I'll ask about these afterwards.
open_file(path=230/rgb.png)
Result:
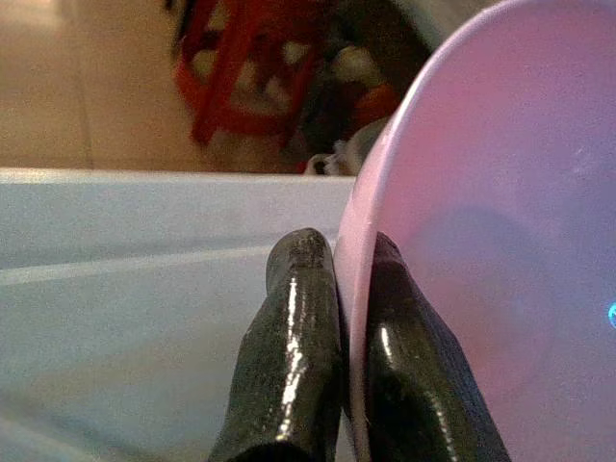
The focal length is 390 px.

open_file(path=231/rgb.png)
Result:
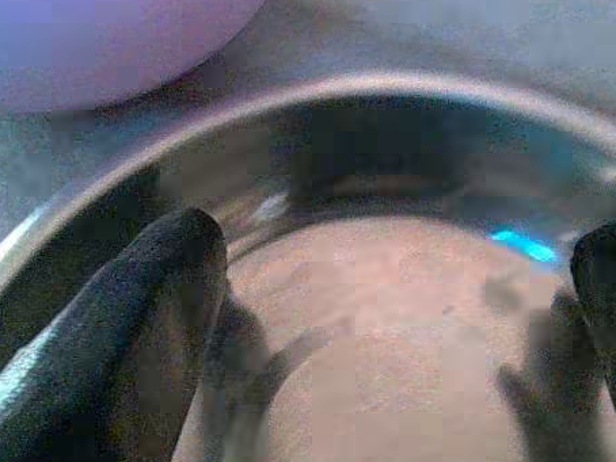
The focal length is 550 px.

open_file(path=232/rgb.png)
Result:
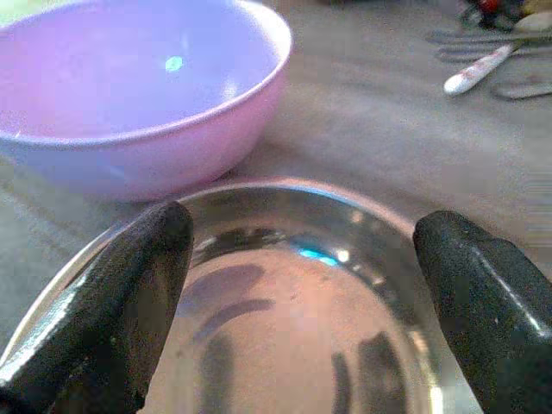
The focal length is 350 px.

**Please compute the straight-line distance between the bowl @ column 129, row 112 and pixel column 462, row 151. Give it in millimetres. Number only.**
188

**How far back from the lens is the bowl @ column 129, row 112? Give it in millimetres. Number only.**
198

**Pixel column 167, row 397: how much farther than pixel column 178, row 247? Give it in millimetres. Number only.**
26

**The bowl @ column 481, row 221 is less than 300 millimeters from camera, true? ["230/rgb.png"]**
Yes

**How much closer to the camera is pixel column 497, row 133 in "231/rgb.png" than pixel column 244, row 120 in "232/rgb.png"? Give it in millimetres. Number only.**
21

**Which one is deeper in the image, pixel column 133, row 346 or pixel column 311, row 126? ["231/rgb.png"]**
pixel column 311, row 126

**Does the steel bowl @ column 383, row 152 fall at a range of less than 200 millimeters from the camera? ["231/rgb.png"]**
Yes

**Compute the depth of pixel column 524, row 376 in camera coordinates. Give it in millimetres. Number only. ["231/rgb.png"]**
102

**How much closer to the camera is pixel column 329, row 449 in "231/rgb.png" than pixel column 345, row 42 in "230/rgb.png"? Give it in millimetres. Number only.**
856

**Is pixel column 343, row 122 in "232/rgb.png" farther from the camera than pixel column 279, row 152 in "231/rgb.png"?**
Yes

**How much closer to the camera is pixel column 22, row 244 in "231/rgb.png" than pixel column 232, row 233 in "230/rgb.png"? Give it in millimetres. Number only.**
23

